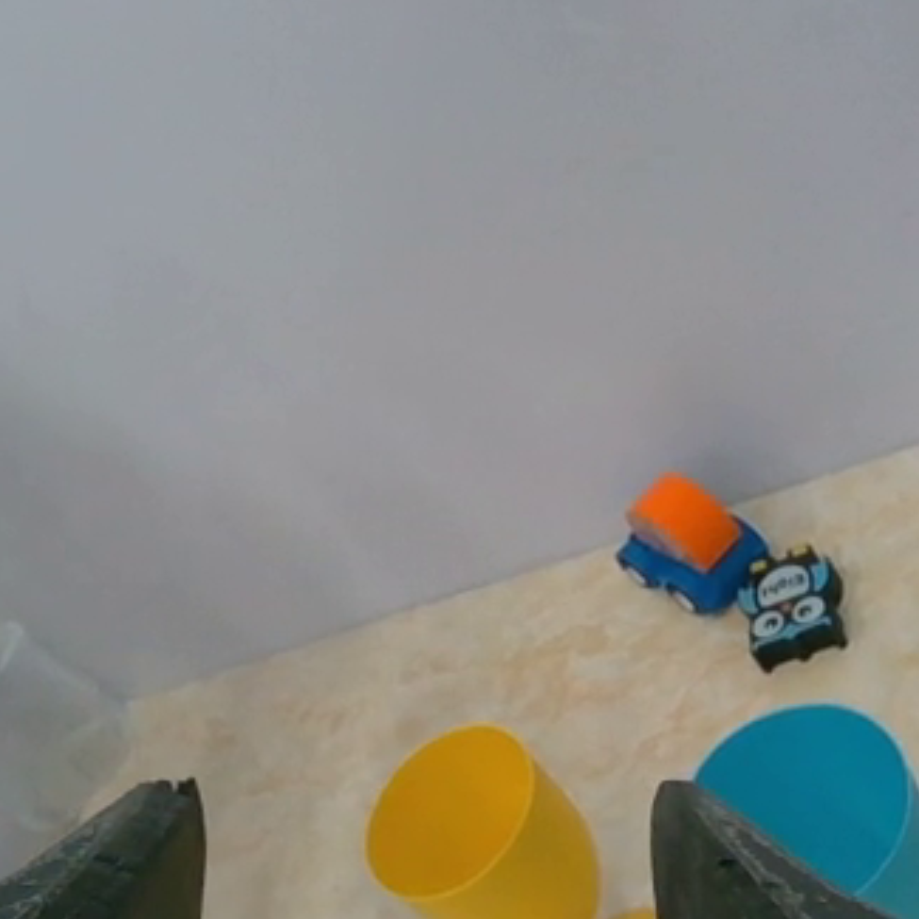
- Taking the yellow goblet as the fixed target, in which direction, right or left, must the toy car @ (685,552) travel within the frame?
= left
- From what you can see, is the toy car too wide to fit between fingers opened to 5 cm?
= Yep.
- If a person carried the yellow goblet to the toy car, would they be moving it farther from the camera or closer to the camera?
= farther
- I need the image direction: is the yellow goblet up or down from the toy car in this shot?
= down
